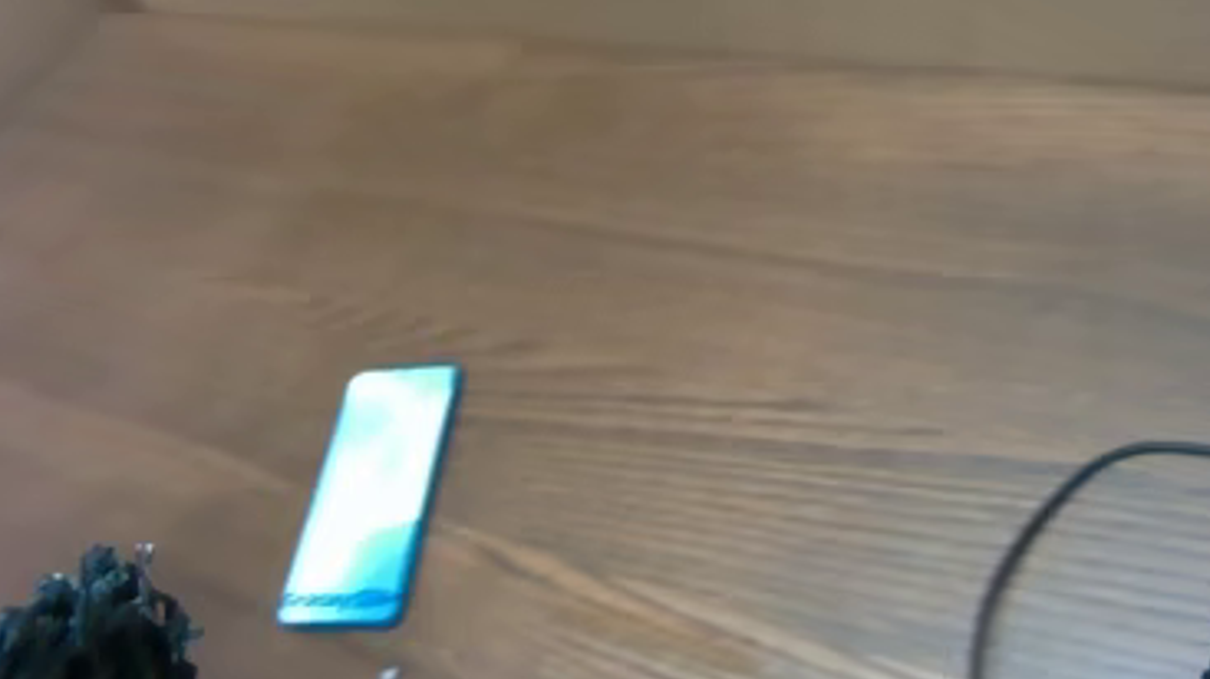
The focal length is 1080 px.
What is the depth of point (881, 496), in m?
0.54
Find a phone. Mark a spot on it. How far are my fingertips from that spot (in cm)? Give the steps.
Where the fingertips would meet: pixel (720, 625), depth ≈ 9.5 cm
Phone: pixel (354, 561), depth ≈ 59.1 cm
Ahead = object depth - fingertip depth = 59.1 - 9.5 = 49.6 cm
Right of the fingertips ≈ -20.3 cm
Down from the fingertips ≈ 14.8 cm
Distance = √(ahead² + right² + down²) = √(49.6² + (-20.3)² + 14.8²) = 55.6 cm
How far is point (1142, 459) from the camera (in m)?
0.52
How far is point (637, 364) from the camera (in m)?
0.63
